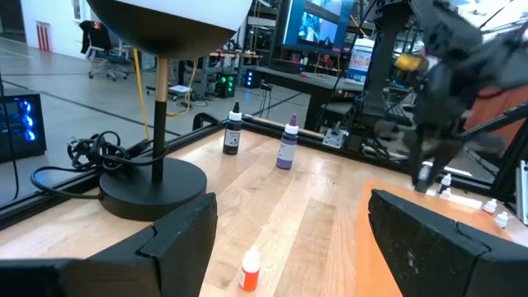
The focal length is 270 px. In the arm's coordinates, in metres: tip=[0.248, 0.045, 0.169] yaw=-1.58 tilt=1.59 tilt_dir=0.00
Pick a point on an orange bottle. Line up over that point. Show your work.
Orange bottle: at (248, 279)
Going straight down, the gripper lands: below the picture
Offset right in the picture ≈ 0.003 m
Offset up in the picture ≈ 0.119 m
Picture right, in the arm's axes = (cos(yaw), sin(yaw)) = (cos(-1.58), sin(-1.58)) = (-0.009, -1.000)
Picture up, in the arm's axes = (-sin(yaw), cos(yaw)) = (1.000, -0.009)
Move = offset right × picture right + offset up × picture up = 0.003 × (-0.009, -1.000) + 0.119 × (1.000, -0.009) = (0.119, -0.004) m
Target = tip + move = (0.248, 0.045) + (0.119, -0.004) = (0.367, 0.041) m
Distance to move = √(0.119² + (-0.004)²) = 0.119 m
Lined up before moving (within 0.02 m)? 0.119 ≥ 0.02, so no
